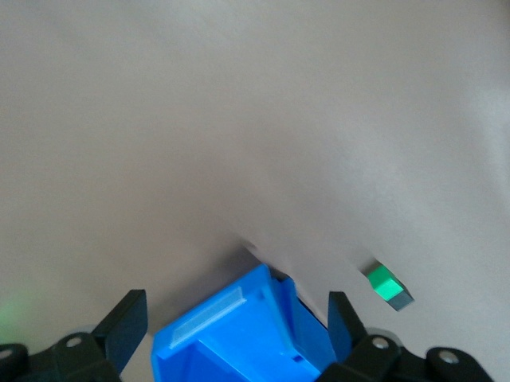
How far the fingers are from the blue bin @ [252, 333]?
41.8 cm
